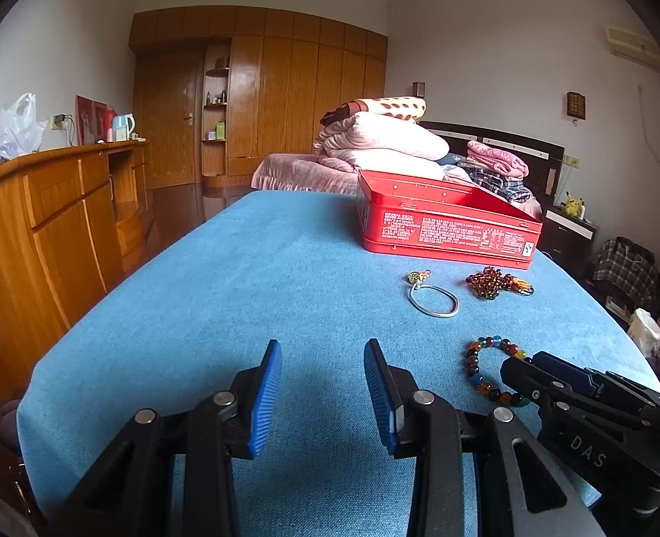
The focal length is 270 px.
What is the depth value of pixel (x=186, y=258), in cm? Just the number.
26.0
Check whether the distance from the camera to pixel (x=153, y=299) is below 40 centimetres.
yep
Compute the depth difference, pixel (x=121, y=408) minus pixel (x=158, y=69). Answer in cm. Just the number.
-228.8
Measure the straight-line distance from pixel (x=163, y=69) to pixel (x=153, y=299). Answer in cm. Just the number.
410.4
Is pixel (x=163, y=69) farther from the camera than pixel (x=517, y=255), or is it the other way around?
pixel (x=163, y=69)
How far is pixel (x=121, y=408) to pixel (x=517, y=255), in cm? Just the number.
42.4
